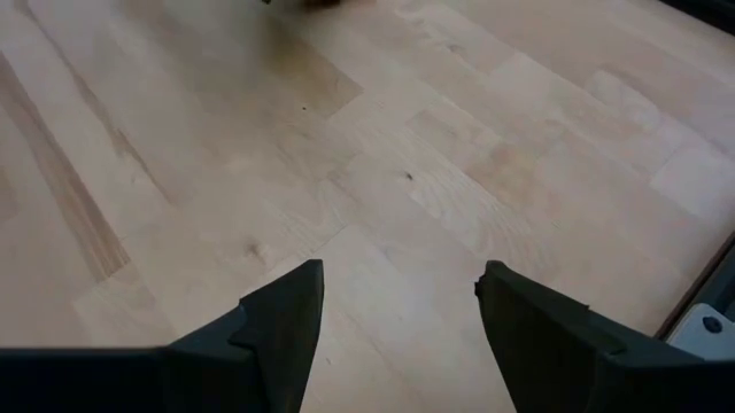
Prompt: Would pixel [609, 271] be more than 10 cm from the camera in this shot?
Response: yes

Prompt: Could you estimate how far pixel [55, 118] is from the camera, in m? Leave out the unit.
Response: 0.340

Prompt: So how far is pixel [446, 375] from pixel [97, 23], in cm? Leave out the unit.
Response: 49.0

